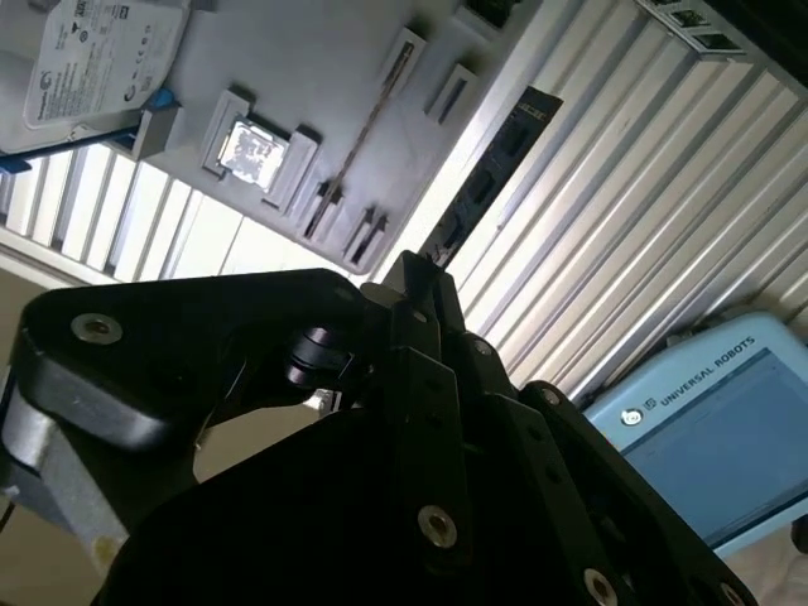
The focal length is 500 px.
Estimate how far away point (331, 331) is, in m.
0.103
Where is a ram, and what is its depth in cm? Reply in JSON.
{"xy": [499, 166], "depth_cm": 14.2}
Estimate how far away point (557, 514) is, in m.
0.070
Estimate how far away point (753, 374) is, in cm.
37.3
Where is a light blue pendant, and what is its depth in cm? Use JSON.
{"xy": [720, 418], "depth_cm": 39.3}
